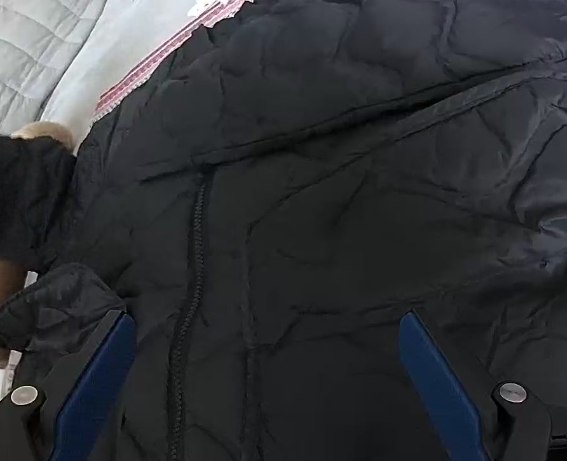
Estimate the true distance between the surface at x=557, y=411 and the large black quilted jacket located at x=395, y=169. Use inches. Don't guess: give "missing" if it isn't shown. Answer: 5.2
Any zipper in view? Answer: yes
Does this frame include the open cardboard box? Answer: no
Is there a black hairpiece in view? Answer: no
